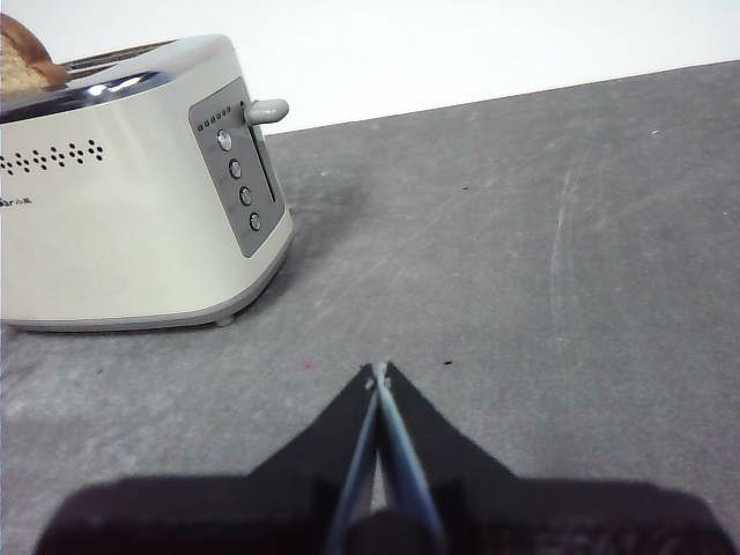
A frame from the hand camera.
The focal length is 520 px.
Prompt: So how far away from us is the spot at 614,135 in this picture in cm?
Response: 54.1 cm

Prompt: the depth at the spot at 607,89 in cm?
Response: 66.6 cm

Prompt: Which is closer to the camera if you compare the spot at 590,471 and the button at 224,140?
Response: The spot at 590,471

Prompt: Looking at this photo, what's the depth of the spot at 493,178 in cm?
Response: 51.6 cm

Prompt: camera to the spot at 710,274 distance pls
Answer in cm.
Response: 33.0 cm

